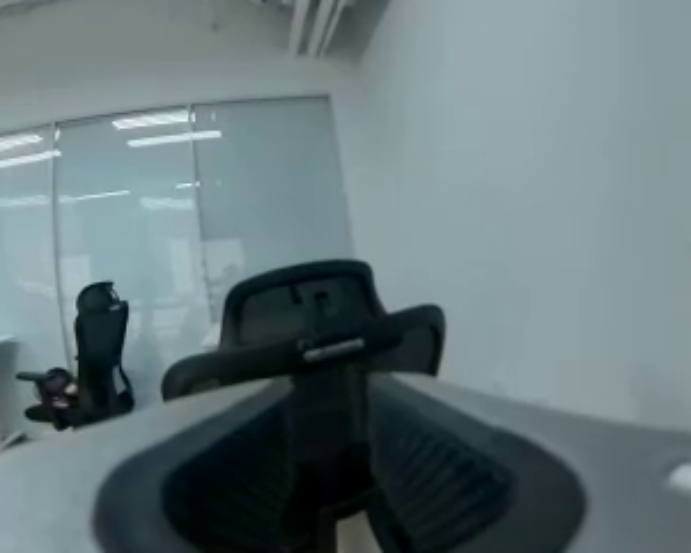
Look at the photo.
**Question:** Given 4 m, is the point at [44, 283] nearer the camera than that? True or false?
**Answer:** true

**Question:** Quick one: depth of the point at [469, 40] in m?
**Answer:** 1.22 m

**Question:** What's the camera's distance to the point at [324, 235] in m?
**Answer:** 2.45 m

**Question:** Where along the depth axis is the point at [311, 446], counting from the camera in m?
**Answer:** 0.63 m

